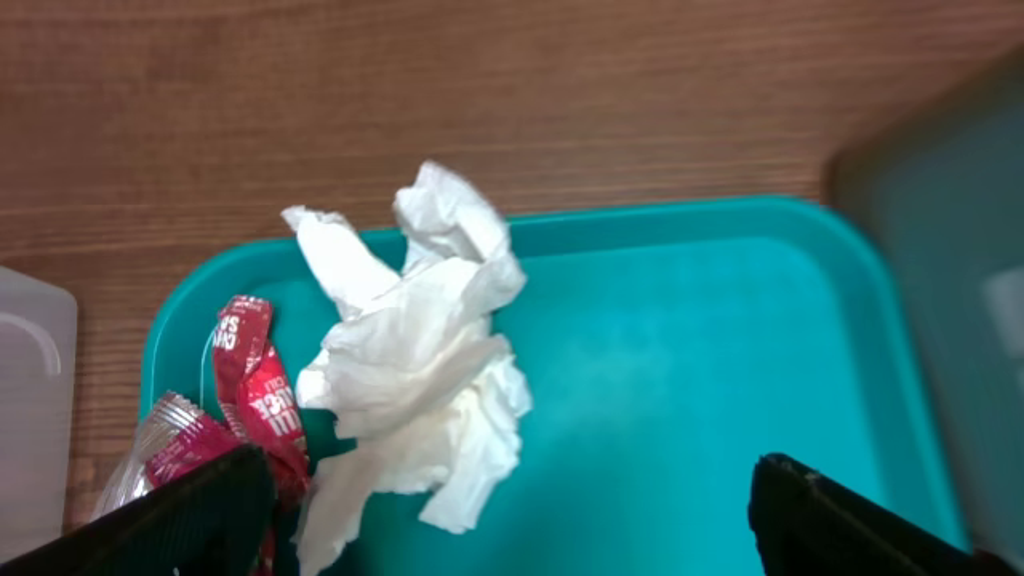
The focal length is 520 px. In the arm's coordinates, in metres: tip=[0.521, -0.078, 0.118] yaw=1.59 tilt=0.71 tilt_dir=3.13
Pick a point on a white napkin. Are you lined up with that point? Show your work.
White napkin: pixel (413, 375)
Going straight down, the gripper lands at: (504, 449)
Gap right in the image ≈ -0.030 m
Gap up in the image ≈ 0.025 m
Image right, in the arm's axes = (cos(yaw), sin(yaw)) = (cos(1.59), sin(1.59)) = (-0.019, 1.000)
Image up, in the arm's axes = (-sin(yaw), cos(yaw)) = (-1.000, -0.019)
Move = gap right × image right + gap up × image up = -0.030 × (-0.019, 1.000) + 0.025 × (-1.000, -0.019) = (-0.024, -0.030) m
Target = tip + move = (0.521, -0.078) + (-0.024, -0.030) = (0.497, -0.108) m
Length of the move = √((-0.024)² + (-0.030)²) = 0.038 m
Lined up (within 0.02 m)? 0.038 ≥ 0.02, so no
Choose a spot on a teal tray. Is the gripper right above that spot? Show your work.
Teal tray: pixel (701, 322)
Going straight down, the gripper lands at: (504, 449)
Gap right in the image ≈ 0.084 m
Gap up in the image ≈ 0.052 m
Image right, in the arm's axes = (cos(yaw), sin(yaw)) = (cos(1.59), sin(1.59)) = (-0.019, 1.000)
Image up, in the arm's axes = (-sin(yaw), cos(yaw)) = (-1.000, -0.019)
Move = gap right × image right + gap up × image up = 0.084 × (-0.019, 1.000) + 0.052 × (-1.000, -0.019) = (-0.054, 0.083) m
Target = tip + move = (0.521, -0.078) + (-0.054, 0.083) = (0.467, 0.005) m
Length of the move = √((-0.054)² + 0.083²) = 0.099 m
Lined up (within 0.02 m)? 0.099 ≥ 0.02, so no
